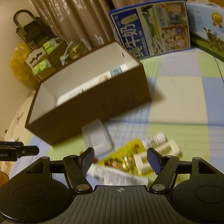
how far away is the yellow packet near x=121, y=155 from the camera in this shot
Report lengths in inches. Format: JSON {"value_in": 10.2}
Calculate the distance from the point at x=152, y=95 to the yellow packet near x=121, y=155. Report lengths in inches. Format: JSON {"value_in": 7.4}
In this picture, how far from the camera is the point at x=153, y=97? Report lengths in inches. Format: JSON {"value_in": 13.4}
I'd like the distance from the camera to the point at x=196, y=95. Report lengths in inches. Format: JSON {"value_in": 11.4}
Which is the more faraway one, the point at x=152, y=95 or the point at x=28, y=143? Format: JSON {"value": "point at x=28, y=143"}
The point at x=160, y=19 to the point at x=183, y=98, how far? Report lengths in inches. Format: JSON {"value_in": 11.4}
